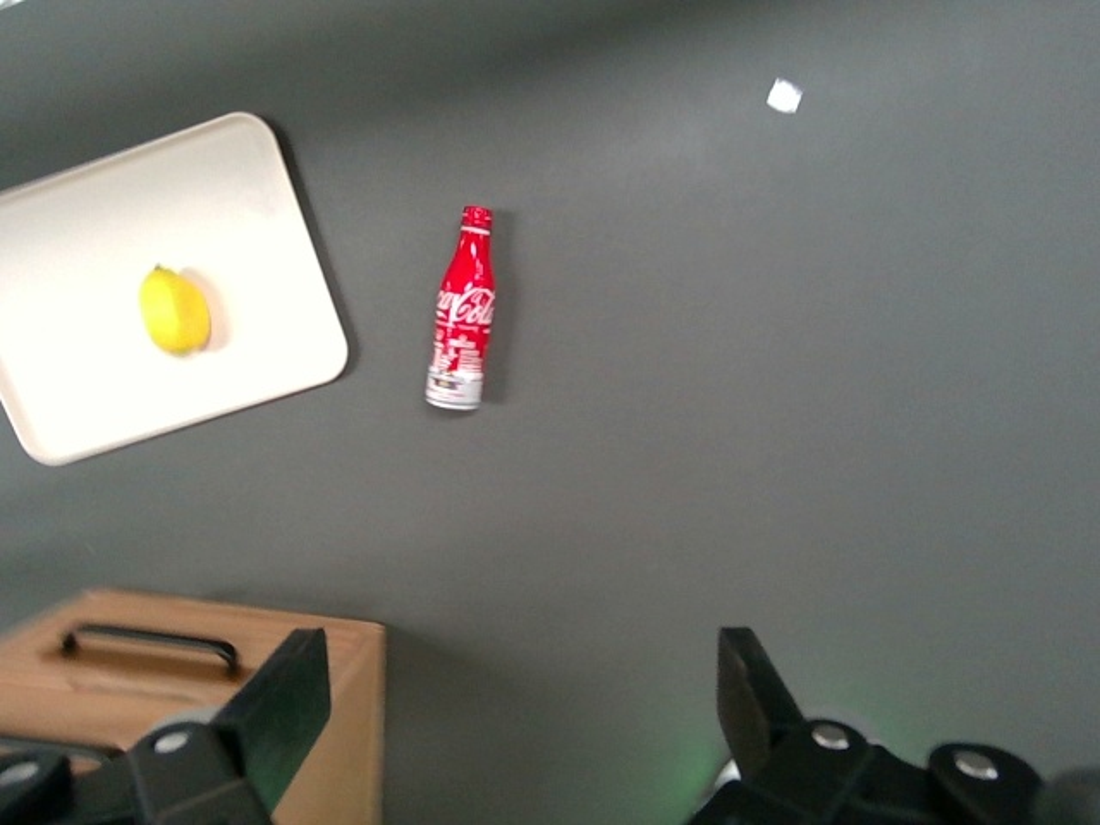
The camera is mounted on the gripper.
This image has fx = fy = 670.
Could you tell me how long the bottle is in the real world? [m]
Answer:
Measured along its longest side, the bottle is about 0.188 m.
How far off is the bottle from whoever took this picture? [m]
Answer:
The bottle is at a depth of 0.597 m.
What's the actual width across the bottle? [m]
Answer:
In reality, the bottle is 0.051 m wide.
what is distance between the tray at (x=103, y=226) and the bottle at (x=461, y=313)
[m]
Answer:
The distance separating the tray and the bottle is roughly 0.374 m.
